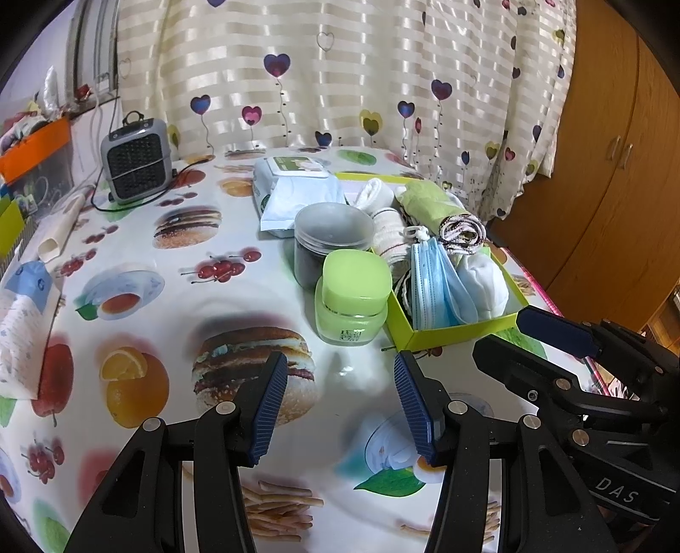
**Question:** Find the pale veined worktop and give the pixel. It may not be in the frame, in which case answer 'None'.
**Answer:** None

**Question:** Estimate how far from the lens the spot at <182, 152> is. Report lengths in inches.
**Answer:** 18.5 in

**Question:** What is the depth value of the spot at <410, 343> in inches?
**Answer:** 7.5 in

